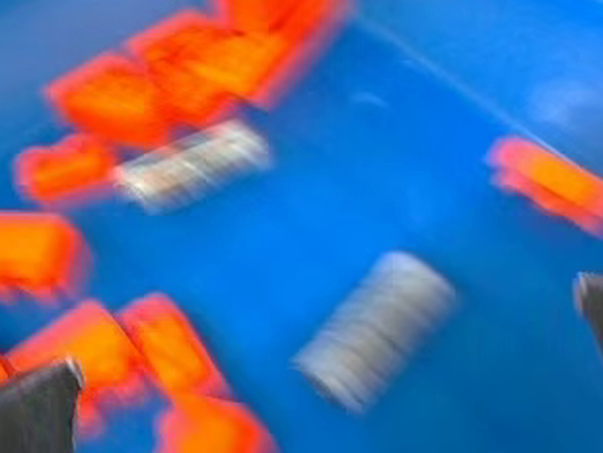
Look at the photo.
Is point column 45, row 399 at a shallower depth than point column 121, row 251?
(a) No
(b) Yes
b
Is point column 481, row 4 at a shallower depth than point column 244, row 370?
(a) Yes
(b) No
b
Is point column 109, row 409 at a shallower depth than point column 88, row 34?
(a) Yes
(b) No
a
Between point column 109, row 409 and point column 45, row 399, how far is it?
(a) 119 millimeters
(b) 57 millimeters
a
How far would I have to move to get from point column 88, row 34 to point column 166, row 422 in a straight line?
(a) 90 millimeters
(b) 405 millimeters
(c) 246 millimeters
(d) 149 millimeters
d
Please tell me the depth of point column 166, row 422 as seen from the camera.
(a) 125 millimeters
(b) 319 millimeters
(c) 510 millimeters
(d) 200 millimeters
d
